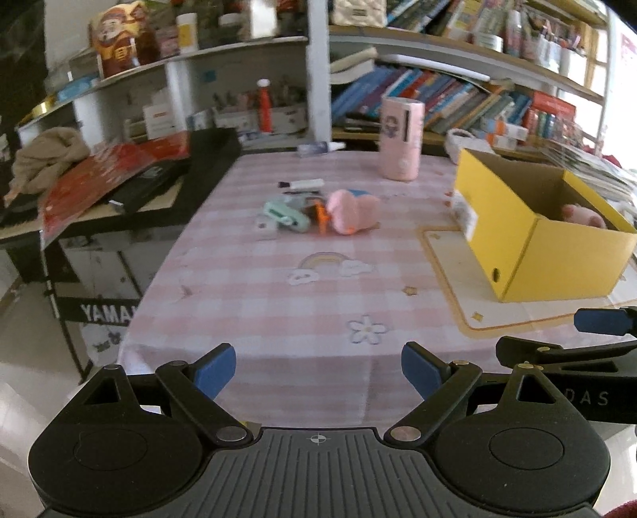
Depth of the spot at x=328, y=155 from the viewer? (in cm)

70 cm.

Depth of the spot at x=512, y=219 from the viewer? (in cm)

28 cm.

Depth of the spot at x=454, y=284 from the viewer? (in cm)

34 cm.

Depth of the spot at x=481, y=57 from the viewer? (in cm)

60 cm.

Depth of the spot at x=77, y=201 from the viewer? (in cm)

53 cm.

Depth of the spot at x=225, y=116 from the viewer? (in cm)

81 cm.

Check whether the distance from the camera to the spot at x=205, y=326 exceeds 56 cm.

No.

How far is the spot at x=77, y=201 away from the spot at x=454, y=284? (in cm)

80 cm.

